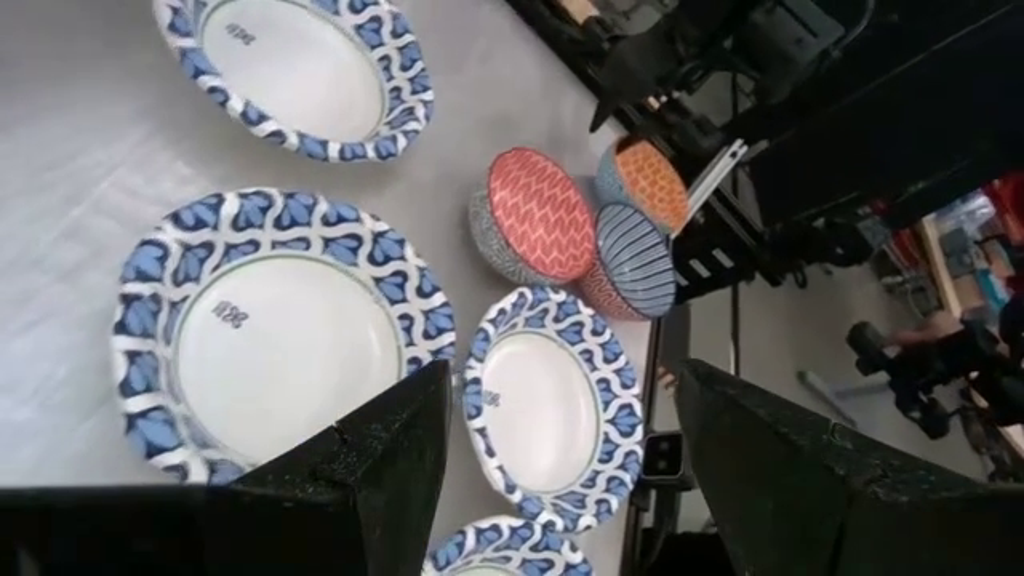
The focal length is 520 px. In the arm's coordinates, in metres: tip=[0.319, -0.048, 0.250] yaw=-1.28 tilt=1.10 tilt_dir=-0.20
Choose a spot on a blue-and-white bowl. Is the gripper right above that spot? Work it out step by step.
Blue-and-white bowl: at (308, 64)
Where the gripper would land: (215, 519)
Gap right in the image ≈ -0.033 m, after correcting for the viewing angle (in raw pixels, the point is right of the landing spot)
Gap up in the image ≈ 0.313 m
Image right, in the arm's axes = (cos(yaw), sin(yaw)) = (cos(-1.28), sin(-1.28)) = (0.287, -0.958)
Image up, in the arm's axes = (-sin(yaw), cos(yaw)) = (0.958, 0.287)
Move = gap right * image right + gap up * image up = -0.033 * (0.287, -0.958) + 0.313 * (0.958, 0.287) = (0.290, 0.121) m
New position = tip + move = (0.319, -0.048) + (0.290, 0.121) = (0.609, 0.073) m
Distance to move = sqrt(0.290^2 + 0.121^2) = 0.314 m
Lined up (within 0.02 m)? 0.314 >= 0.02, so no
